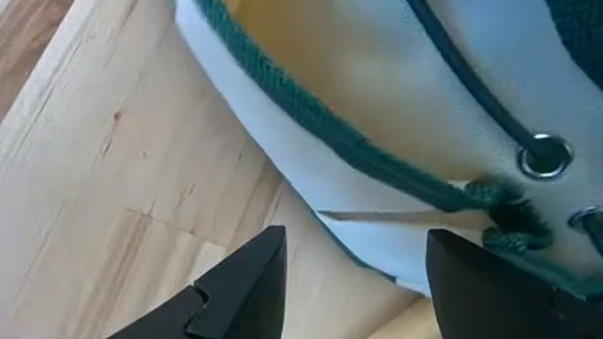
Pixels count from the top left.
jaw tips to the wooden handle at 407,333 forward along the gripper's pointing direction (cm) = 7.4
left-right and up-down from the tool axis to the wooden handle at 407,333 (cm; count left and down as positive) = [-3.2, 8.5]
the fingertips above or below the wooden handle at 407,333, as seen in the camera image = above
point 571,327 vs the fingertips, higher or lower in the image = lower
